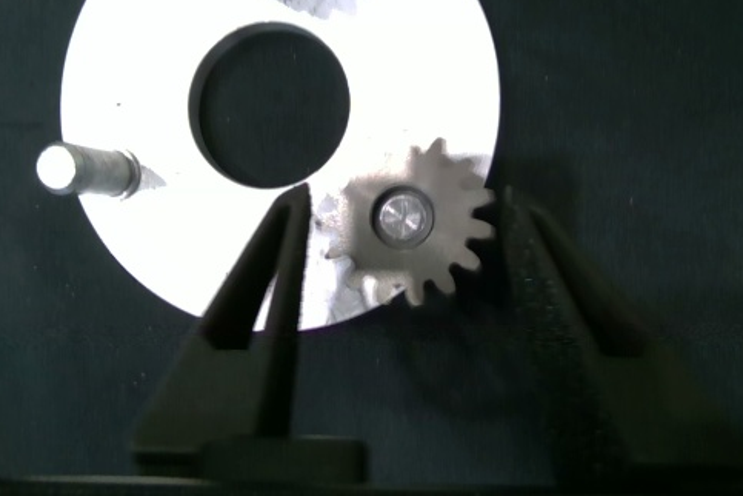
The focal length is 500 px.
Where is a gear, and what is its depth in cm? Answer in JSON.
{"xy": [409, 205], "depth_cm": 11.9}
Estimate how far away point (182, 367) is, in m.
0.075
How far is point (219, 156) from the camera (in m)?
0.159
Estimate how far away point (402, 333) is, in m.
0.156
